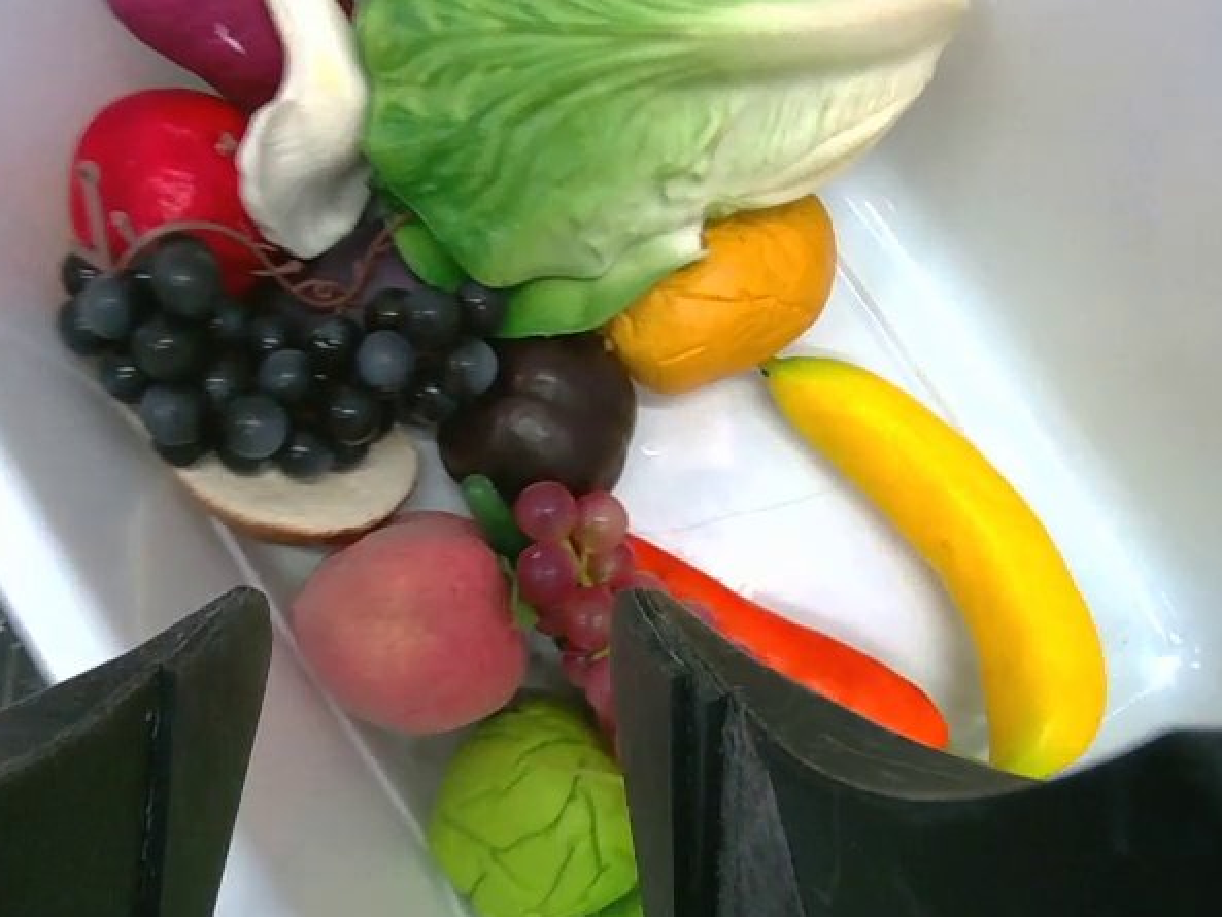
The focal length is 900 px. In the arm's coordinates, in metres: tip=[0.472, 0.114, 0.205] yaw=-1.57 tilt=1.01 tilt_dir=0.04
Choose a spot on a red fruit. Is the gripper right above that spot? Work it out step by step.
Red fruit: pixel (161, 137)
Spot straight below the gripper: (472, 611)
Gap right in the image: about -0.092 m
Gap up in the image: about 0.140 m
Image right, in the arm's axes = (cos(yaw), sin(yaw)) = (cos(-1.57), sin(-1.57)) = (0.001, -1.000)
Image up, in the arm's axes = (-sin(yaw), cos(yaw)) = (1.000, 0.001)
Move = gap right * image right + gap up * image up = -0.092 * (0.001, -1.000) + 0.140 * (1.000, 0.001) = (0.140, 0.092) m
New position = tip + move = (0.472, 0.114) + (0.140, 0.092) = (0.612, 0.206) m
Distance to move = sqrt(0.140^2 + 0.092^2) = 0.168 m
Lined up (within 0.02 m)? 0.168 >= 0.02, so no
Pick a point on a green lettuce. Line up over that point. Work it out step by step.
Green lettuce: pixel (586, 122)
Spot straight below the gripper: (472, 611)
Gap right in the image: about 0.033 m
Gap up in the image: about 0.132 m
Image right, in the arm's axes = (cos(yaw), sin(yaw)) = (cos(-1.57), sin(-1.57)) = (0.001, -1.000)
Image up, in the arm's axes = (-sin(yaw), cos(yaw)) = (1.000, 0.001)
Move = gap right * image right + gap up * image up = 0.033 * (0.001, -1.000) + 0.132 * (1.000, 0.001) = (0.132, -0.033) m
New position = tip + move = (0.472, 0.114) + (0.132, -0.033) = (0.604, 0.081) m
Distance to move = sqrt(0.132^2 + (-0.033)^2) = 0.136 m
Already lined up (within 0.02 m)? 0.136 >= 0.02, so no
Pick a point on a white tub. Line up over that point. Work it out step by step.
White tub: pixel (1095, 215)
Spot straight below the gripper: (472, 611)
Gap right in the image: about 0.184 m
Gap up in the image: about 0.115 m
Image right, in the arm's axes = (cos(yaw), sin(yaw)) = (cos(-1.57), sin(-1.57)) = (0.001, -1.000)
Image up, in the arm's axes = (-sin(yaw), cos(yaw)) = (1.000, 0.001)
Move = gap right * image right + gap up * image up = 0.184 * (0.001, -1.000) + 0.115 * (1.000, 0.001) = (0.115, -0.184) m
New position = tip + move = (0.472, 0.114) + (0.115, -0.184) = (0.587, -0.070) m
Distance to move = sqrt(0.115^2 + (-0.184)^2) = 0.217 m
Already lined up (within 0.02 m)? 0.217 >= 0.02, so no
